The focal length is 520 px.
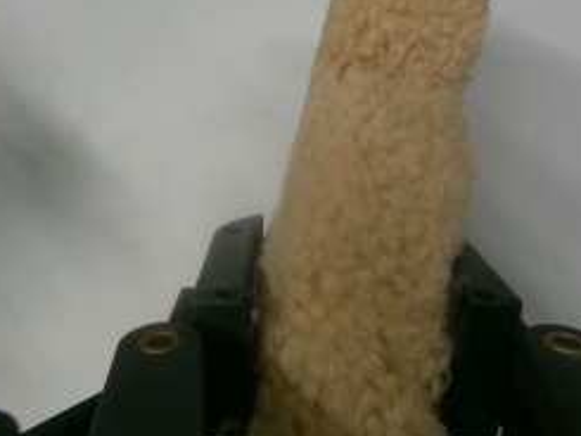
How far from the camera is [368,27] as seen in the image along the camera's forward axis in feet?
0.317

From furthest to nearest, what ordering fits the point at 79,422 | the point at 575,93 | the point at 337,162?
the point at 575,93 → the point at 337,162 → the point at 79,422

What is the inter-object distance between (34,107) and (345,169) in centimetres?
23.3

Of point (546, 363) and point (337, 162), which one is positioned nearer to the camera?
point (546, 363)

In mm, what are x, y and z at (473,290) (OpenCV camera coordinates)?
(28, 11, 79)

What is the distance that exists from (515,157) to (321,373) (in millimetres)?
167

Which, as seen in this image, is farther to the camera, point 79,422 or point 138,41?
point 138,41

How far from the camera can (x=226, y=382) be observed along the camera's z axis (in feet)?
0.260

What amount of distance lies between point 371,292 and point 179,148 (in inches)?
7.03

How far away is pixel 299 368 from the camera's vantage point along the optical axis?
78 mm

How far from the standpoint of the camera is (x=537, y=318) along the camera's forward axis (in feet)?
0.606

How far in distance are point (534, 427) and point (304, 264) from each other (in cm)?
3.9

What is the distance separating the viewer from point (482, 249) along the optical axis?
19.8 centimetres

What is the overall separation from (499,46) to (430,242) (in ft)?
0.611

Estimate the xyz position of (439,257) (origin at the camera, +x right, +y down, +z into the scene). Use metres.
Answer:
(0.024, 0.006, 0.083)

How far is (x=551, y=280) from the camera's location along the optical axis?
189 millimetres

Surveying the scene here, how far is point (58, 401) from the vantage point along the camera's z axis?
0.199m

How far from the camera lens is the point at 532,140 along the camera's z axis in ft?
0.701

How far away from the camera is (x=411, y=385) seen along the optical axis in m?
0.077

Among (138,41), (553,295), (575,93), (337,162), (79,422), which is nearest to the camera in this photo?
(79,422)

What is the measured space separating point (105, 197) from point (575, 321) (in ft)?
0.652

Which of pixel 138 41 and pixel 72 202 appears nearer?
pixel 72 202

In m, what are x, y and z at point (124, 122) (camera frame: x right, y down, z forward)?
(-0.081, -0.047, 0.252)
